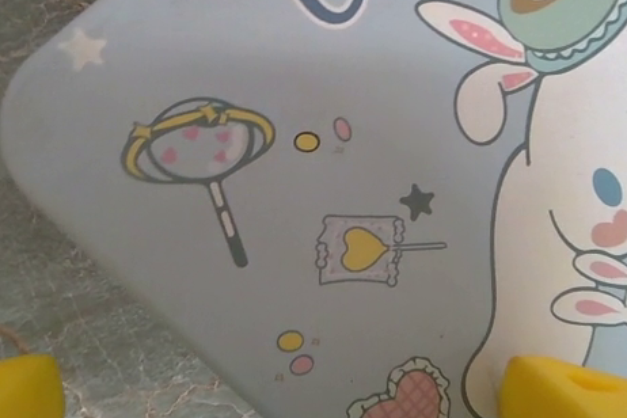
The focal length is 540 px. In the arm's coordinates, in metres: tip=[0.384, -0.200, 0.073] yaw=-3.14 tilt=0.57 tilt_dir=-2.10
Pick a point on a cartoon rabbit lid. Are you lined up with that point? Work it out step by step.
Cartoon rabbit lid: at (380, 132)
Spot straight below the gripper: (279, 382)
Offset right in the picture ≈ 0.013 m
Offset up in the picture ≈ 0.042 m
Picture right, in the arm's axes = (cos(yaw), sin(yaw)) = (cos(-3.14), sin(-3.14)) = (-1.000, -0.002)
Picture up, in the arm's axes = (-sin(yaw), cos(yaw)) = (0.002, -1.000)
Move = offset right × picture right + offset up × picture up = 0.013 × (-1.000, -0.002) + 0.042 × (0.002, -1.000) = (-0.013, -0.042) m
Target = tip + move = (0.384, -0.200) + (-0.013, -0.042) = (0.371, -0.242) m
Distance to move = √((-0.013)² + (-0.042)²) = 0.044 m
Lined up (within 0.02 m)? 0.044 ≥ 0.02, so no
